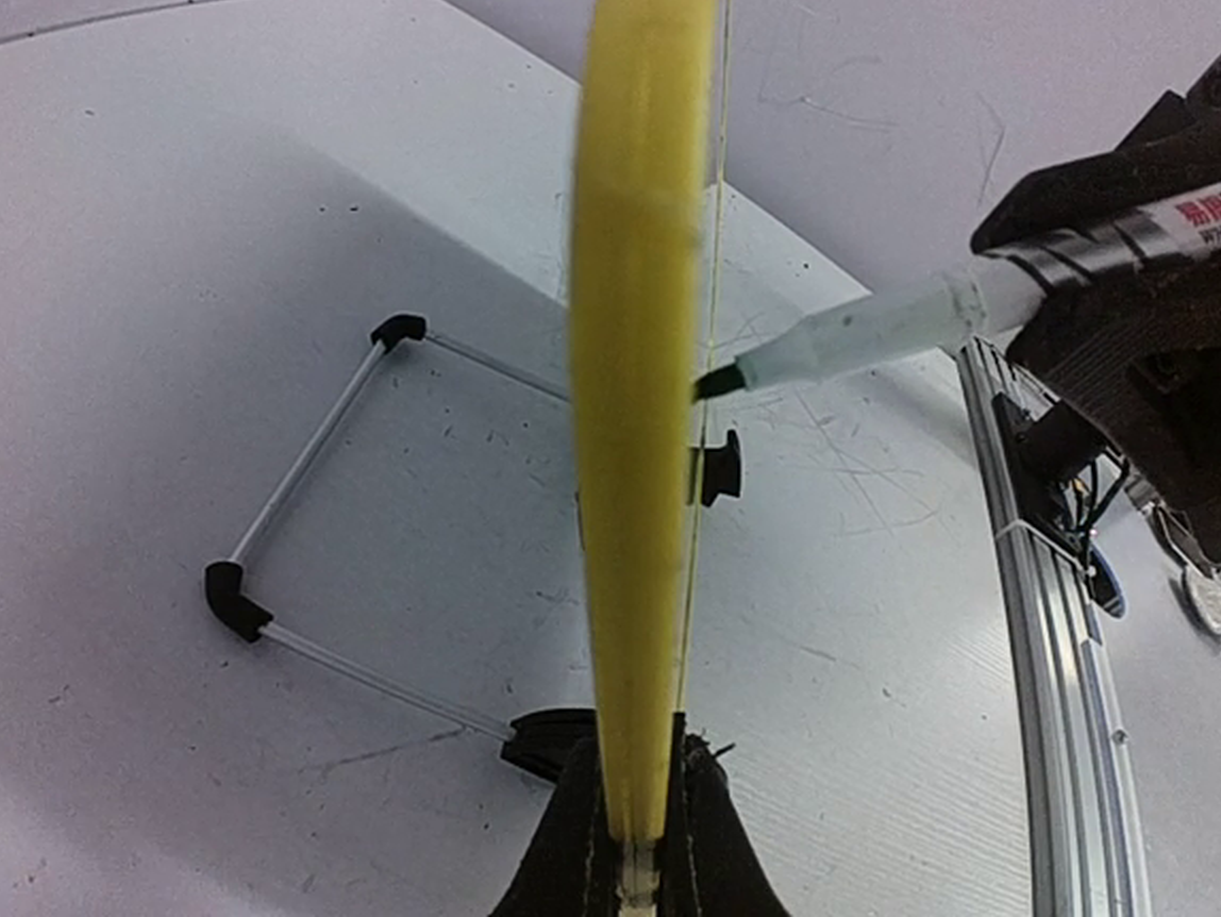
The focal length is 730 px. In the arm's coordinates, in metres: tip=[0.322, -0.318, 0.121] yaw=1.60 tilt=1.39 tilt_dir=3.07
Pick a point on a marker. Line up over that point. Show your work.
Marker: at (996, 290)
Going straight down, the gripper lands at: (424, 895)
Gap right in the picture ≈ 0.007 m
Gap up in the picture ≈ 0.029 m
Picture right, in the arm's axes = (cos(yaw), sin(yaw)) = (cos(1.60), sin(1.60)) = (-0.029, 1.000)
Picture up, in the arm's axes = (-sin(yaw), cos(yaw)) = (-1.000, -0.029)
Move = gap right × picture right + gap up × picture up = 0.007 × (-0.029, 1.000) + 0.029 × (-1.000, -0.029) = (-0.029, 0.006) m
Target = tip + move = (0.322, -0.318) + (-0.029, 0.006) = (0.293, -0.312) m
Distance to move = √((-0.029)² + 0.006²) = 0.030 m
Lined up before moving (within 0.02 m)? 0.030 ≥ 0.02, so no
